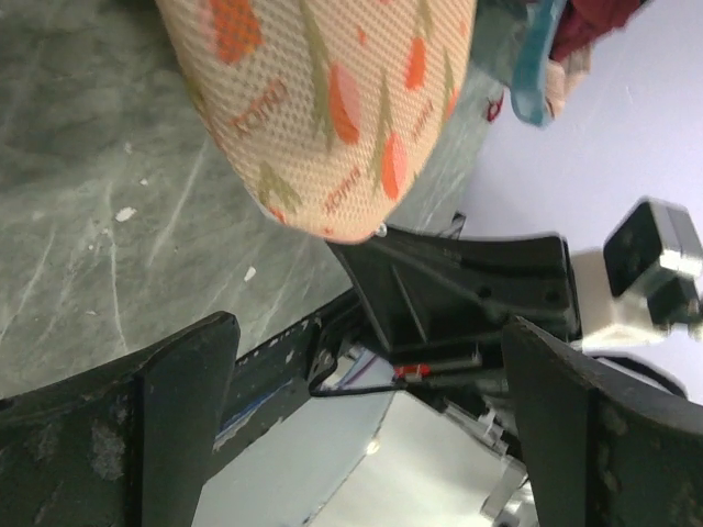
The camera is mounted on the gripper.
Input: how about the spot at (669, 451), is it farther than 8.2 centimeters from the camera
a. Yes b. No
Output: b.
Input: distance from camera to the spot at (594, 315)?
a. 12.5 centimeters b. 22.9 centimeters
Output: b.
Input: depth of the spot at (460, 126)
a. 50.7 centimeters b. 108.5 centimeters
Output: a.
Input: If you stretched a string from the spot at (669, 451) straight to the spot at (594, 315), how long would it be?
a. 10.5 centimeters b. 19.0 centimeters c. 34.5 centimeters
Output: b.
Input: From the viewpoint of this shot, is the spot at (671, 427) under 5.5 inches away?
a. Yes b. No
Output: a.
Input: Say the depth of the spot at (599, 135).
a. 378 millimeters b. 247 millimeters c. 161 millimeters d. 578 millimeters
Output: d.
